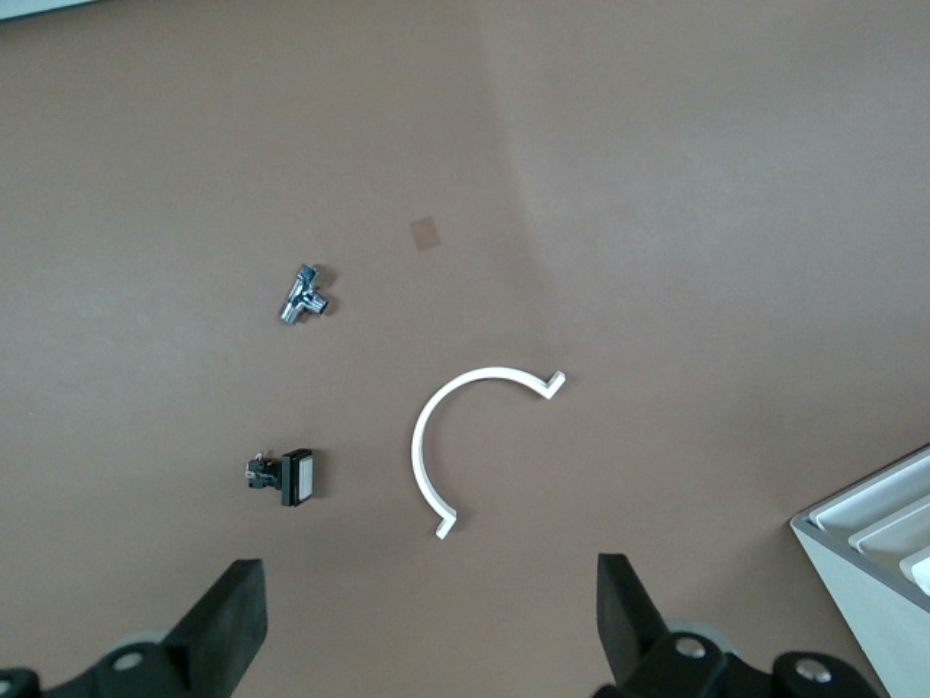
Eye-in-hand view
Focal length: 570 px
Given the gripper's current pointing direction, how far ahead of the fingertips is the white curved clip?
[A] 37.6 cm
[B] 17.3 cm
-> A
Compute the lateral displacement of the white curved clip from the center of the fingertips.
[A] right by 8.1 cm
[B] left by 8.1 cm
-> A
